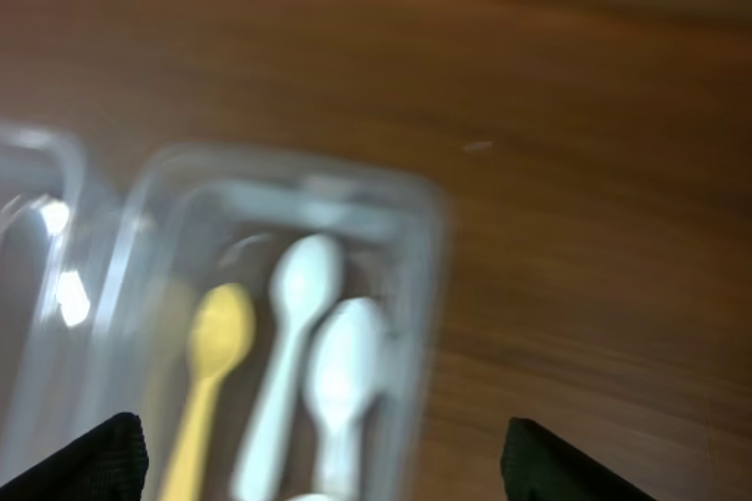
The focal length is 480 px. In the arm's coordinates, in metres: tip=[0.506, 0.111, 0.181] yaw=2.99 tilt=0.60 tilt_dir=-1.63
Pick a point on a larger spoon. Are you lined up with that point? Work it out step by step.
Larger spoon: at (305, 280)
Going straight down, the gripper lands at: (343, 376)
Error right in the picture ≈ -0.023 m
Error up in the picture ≈ 0.055 m
Picture right, in the arm's axes = (cos(yaw), sin(yaw)) = (cos(2.99), sin(2.99)) = (-0.989, 0.151)
Picture up, in the arm's axes = (-sin(yaw), cos(yaw)) = (-0.151, -0.989)
Move = error right · picture right + error up · picture up = -0.023 · (-0.989, 0.151) + 0.055 · (-0.151, -0.989) = (0.014, -0.058) m
Target = tip + move = (0.506, 0.111) + (0.014, -0.058) = (0.520, 0.053) m
Length of the move = √(0.014² + (-0.058)²) = 0.060 m
Lined up (within 0.02 m)? 0.060 ≥ 0.02, so no
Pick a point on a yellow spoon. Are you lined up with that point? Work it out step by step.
Yellow spoon: at (224, 323)
Going straight down, the gripper lands at: (343, 376)
Error right in the picture ≈ -0.071 m
Error up in the picture ≈ 0.030 m
Picture right, in the arm's axes = (cos(yaw), sin(yaw)) = (cos(2.99), sin(2.99)) = (-0.989, 0.151)
Picture up, in the arm's axes = (-sin(yaw), cos(yaw)) = (-0.151, -0.989)
Move = error right · picture right + error up · picture up = -0.071 · (-0.989, 0.151) + 0.030 · (-0.151, -0.989) = (0.066, -0.040) m
Target = tip + move = (0.506, 0.111) + (0.066, -0.040) = (0.572, 0.071) m
Length of the move = √(0.066² + (-0.040)²) = 0.077 m
Lined up (within 0.02 m)? 0.077 ≥ 0.02, so no
